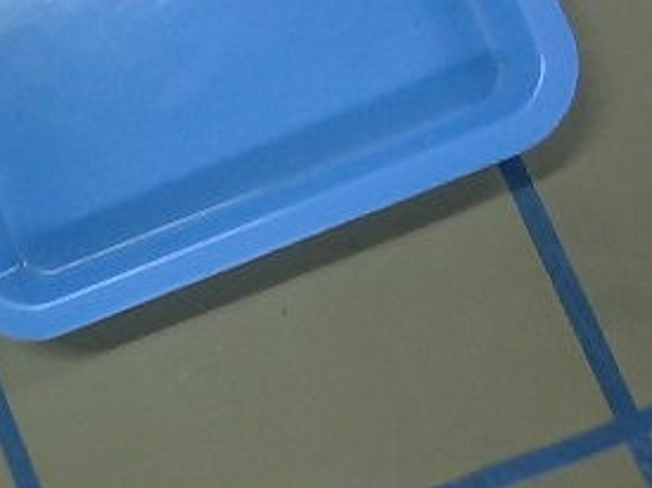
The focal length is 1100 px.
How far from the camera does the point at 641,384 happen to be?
46.7 cm

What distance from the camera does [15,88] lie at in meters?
0.461

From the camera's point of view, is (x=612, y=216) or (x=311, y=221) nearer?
(x=311, y=221)

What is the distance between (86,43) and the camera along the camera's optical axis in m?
0.461

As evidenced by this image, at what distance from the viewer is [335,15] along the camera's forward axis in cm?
46.1

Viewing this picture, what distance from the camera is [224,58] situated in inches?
18.18

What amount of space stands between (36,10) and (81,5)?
20mm

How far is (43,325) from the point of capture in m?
0.438

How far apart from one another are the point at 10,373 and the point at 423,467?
0.176 metres

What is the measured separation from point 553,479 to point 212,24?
231 mm

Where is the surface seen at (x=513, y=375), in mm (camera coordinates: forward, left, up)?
(466, -75, -52)

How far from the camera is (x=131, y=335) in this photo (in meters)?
0.466

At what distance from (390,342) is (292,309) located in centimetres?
4.2

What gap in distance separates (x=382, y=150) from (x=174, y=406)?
5.42 inches

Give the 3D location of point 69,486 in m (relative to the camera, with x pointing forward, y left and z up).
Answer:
(0.467, 0.108, -0.102)

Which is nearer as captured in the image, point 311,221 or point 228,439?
point 311,221

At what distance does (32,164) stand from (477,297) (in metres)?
0.194

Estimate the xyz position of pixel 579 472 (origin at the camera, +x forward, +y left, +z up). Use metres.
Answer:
(0.467, -0.100, -0.090)

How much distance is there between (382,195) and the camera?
43.6 cm

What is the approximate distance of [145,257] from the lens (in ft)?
1.459

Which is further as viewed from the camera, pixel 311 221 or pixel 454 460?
pixel 454 460
